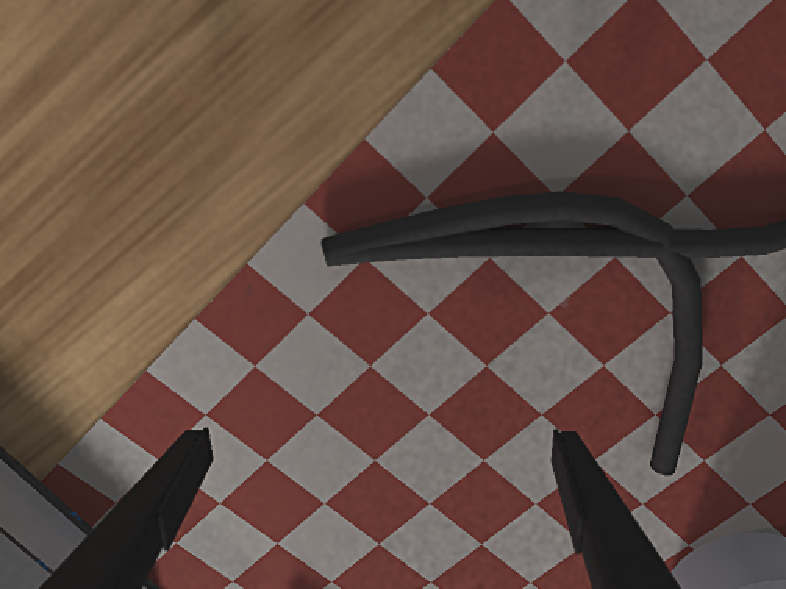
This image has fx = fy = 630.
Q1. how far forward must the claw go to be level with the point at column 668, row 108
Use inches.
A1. 1.2 in

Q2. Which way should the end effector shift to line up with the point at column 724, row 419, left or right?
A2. right

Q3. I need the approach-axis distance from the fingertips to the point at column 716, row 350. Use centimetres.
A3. 3.0 cm

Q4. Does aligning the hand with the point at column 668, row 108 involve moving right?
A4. yes

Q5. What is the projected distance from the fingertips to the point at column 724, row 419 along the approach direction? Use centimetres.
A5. 3.0 cm

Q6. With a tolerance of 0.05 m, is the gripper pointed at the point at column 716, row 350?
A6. no

